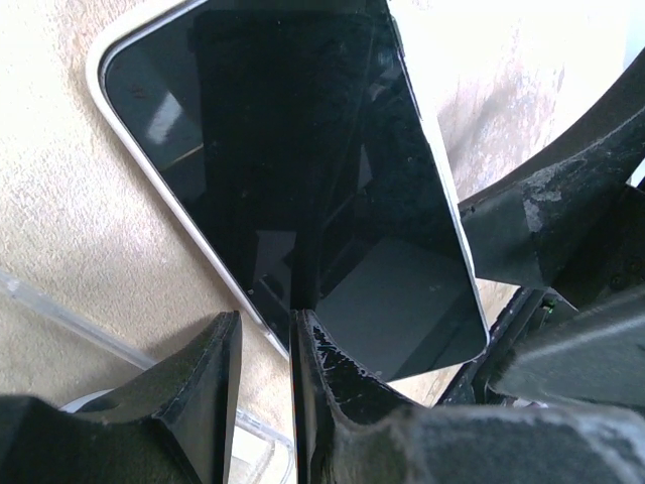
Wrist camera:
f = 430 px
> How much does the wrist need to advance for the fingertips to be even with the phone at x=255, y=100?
It's 0.9 in.
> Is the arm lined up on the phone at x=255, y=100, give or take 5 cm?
no
